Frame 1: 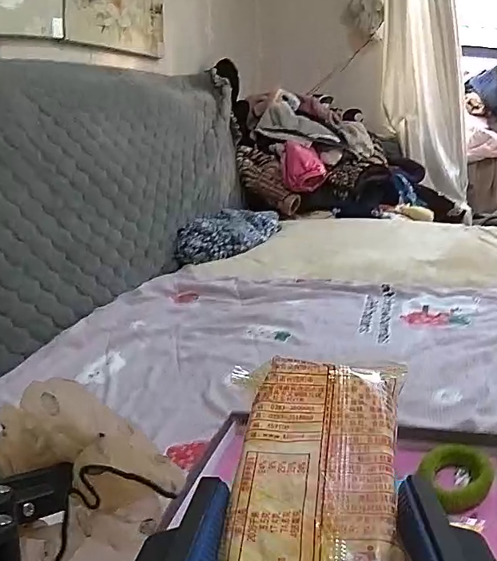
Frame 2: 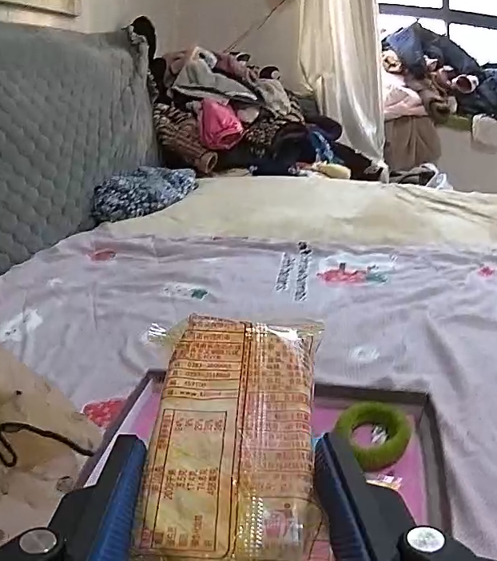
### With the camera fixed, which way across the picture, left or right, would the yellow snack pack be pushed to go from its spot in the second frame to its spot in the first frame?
Right.

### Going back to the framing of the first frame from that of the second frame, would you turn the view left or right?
Left.

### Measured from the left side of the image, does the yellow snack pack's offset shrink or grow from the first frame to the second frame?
Shrink.

